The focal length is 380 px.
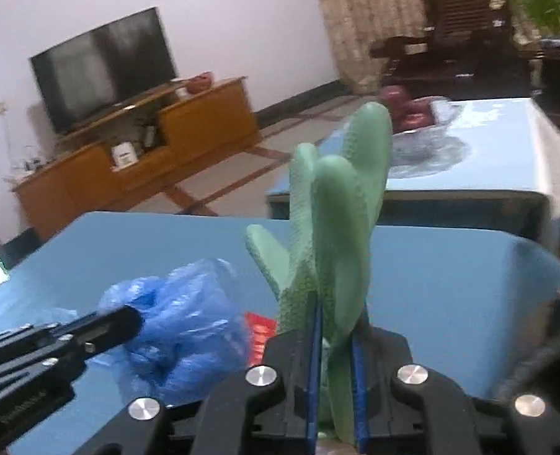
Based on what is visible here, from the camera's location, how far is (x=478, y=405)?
68mm

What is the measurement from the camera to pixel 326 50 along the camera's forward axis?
3771mm

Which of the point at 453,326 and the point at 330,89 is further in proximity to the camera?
the point at 330,89

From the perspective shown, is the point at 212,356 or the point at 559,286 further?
the point at 559,286

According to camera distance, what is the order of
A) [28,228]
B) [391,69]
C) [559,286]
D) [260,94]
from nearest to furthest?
[559,286]
[391,69]
[28,228]
[260,94]

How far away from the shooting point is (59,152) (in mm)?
2619

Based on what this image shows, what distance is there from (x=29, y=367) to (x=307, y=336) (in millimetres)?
122

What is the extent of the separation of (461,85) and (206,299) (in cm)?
212.4

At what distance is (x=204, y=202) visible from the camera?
7.653 ft

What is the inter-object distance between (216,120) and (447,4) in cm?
201.5

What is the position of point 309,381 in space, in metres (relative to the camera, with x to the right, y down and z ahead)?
(0.006, 0.034, 0.080)

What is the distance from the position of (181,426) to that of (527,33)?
284.3 centimetres

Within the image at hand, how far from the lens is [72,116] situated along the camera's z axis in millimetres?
2508

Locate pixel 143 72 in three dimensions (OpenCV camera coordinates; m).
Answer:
(-1.114, -1.189, 2.710)

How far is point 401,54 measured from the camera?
233.4 cm

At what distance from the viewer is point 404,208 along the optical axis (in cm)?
65.2

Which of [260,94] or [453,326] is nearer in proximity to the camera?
[453,326]

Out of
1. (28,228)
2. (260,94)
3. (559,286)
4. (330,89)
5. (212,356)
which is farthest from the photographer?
(330,89)

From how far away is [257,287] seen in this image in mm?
530

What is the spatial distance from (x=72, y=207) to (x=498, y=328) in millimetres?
2825

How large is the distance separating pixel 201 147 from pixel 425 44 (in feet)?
6.31

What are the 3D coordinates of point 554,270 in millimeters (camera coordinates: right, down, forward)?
(382, 68, 436)

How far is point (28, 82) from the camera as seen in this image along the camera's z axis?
2376 mm
